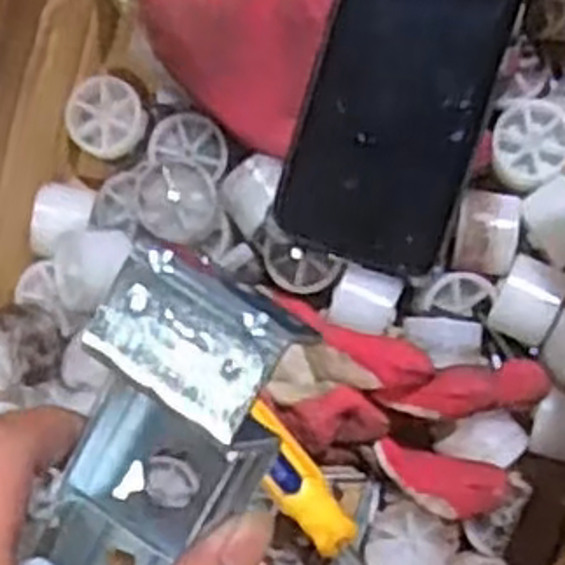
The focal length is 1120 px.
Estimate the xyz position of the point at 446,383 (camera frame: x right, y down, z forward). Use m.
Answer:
(0.067, 0.041, 0.451)

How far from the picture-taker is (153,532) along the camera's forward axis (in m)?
0.296

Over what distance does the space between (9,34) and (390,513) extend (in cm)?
25.5

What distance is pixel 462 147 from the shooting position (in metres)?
0.486

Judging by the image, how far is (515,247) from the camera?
0.485 metres

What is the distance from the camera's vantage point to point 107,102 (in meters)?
0.520

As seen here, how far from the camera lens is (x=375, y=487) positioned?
0.497m

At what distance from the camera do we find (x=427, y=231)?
487mm

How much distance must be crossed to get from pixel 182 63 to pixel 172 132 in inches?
1.63

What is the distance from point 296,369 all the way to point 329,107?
0.373 ft

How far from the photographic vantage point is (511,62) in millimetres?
500

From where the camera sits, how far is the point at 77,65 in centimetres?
53.2

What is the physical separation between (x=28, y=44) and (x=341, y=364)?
0.188 m

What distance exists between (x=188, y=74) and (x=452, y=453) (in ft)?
0.643

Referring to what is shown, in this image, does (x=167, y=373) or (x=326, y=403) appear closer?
(x=167, y=373)

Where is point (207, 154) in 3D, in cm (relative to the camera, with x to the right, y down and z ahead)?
(-3.4, -5.6, 51.4)

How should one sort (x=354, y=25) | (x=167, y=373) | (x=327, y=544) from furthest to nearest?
(x=354, y=25), (x=327, y=544), (x=167, y=373)

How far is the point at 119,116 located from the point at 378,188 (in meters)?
0.124

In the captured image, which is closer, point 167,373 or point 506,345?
point 167,373

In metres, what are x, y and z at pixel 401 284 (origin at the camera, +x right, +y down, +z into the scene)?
(0.052, 0.001, 0.488)

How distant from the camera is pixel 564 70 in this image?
508 millimetres

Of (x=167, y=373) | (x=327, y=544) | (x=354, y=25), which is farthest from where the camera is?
(x=354, y=25)
